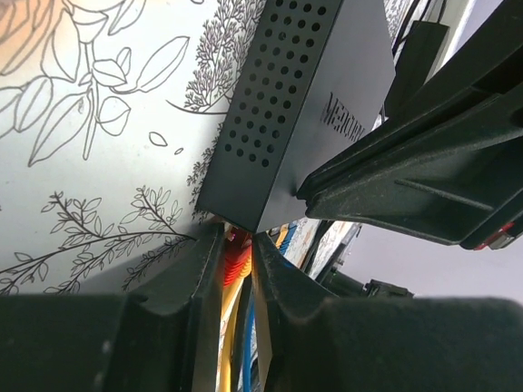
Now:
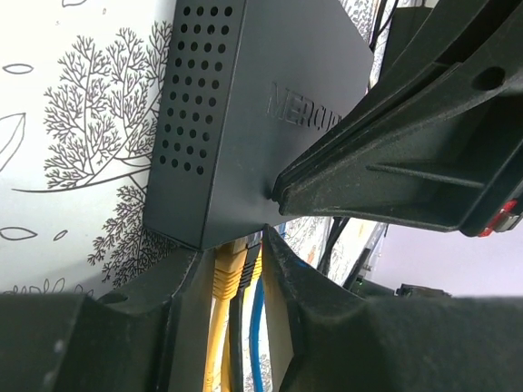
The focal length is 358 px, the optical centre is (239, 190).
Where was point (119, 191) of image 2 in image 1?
[219, 125]
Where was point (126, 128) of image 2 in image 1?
[237, 71]
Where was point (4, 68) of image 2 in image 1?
out of view
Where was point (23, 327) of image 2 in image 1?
on the gripper
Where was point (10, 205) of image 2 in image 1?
[161, 113]
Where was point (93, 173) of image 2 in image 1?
[210, 104]
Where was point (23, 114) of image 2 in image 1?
[188, 38]
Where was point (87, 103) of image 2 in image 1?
[223, 42]
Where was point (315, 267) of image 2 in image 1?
[308, 246]
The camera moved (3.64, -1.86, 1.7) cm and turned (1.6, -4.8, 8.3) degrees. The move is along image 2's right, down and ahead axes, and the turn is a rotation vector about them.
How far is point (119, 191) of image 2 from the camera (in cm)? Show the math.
Same point in image 1: (219, 125)
Lens distortion: small
Without the rotation = (219, 125) rotated by (-1.6, 4.8, -8.3) degrees = (241, 137)
Shift in x = 241 - 119 = 122 px
Pixels from centre = 241 - 239 = 2 px
Depth = (focal length * move right - pixels from centre * move ahead) / shift = (358 * 3.64 - 2 * 1.7) / 122 = (1303.12 - 3.4) / 122 = 1299.72 / 122 = 10.7 cm
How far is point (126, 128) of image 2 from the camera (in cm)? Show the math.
Same point in image 1: (237, 71)
Lens distortion: small
Without the rotation = (237, 71) rotated by (-1.6, 4.8, -8.3) degrees = (250, 81)
Shift in x = 250 - 126 = 124 px
Pixels from centre = 250 - 239 = 11 px
Depth = (focal length * move right - pixels from centre * move ahead) / shift = (358 * 3.64 - 11 * 1.7) / 124 = (1303.12 - 18.7) / 124 = 1284.42 / 124 = 10.4 cm
